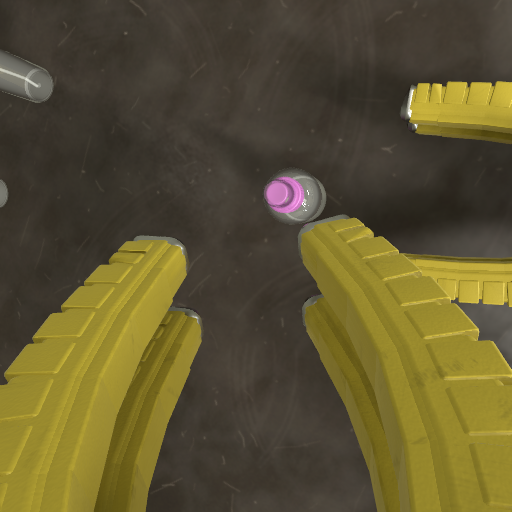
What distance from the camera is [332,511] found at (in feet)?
1.235

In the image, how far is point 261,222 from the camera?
0.364 metres

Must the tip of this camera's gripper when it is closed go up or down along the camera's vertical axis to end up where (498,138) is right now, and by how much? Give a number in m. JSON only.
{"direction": "up", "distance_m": 0.080}

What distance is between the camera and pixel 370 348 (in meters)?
0.088

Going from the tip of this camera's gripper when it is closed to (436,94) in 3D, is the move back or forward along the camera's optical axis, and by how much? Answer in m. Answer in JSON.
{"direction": "forward", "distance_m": 0.075}

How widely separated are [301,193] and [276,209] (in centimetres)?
1.9

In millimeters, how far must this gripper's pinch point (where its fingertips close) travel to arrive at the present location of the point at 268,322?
232

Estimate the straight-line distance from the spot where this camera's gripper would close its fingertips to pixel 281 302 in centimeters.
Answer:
22.5

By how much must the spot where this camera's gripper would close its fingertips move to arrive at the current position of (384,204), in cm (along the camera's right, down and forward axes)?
(10.9, -5.4, 19.0)

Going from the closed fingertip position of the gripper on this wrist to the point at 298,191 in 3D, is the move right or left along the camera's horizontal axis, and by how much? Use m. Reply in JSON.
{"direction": "right", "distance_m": 0.030}

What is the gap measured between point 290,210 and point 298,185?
17 millimetres

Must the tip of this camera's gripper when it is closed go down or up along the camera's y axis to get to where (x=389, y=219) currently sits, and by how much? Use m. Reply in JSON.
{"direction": "up", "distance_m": 0.042}

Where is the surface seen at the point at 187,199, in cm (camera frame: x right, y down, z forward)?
(-6.4, -5.2, 38.0)

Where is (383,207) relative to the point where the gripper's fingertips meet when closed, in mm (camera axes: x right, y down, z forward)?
(108, -52, 191)

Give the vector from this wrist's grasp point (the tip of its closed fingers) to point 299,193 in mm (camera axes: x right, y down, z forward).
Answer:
(31, -52, 116)

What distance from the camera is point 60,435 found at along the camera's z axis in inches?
2.91

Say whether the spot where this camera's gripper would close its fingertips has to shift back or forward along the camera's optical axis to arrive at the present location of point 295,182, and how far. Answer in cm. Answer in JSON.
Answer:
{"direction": "forward", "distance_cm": 11.6}

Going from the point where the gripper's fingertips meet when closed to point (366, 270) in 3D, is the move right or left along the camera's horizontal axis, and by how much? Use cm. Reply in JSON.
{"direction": "right", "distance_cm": 3.2}

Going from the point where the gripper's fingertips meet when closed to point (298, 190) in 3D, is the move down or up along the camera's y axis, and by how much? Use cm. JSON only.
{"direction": "up", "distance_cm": 5.4}
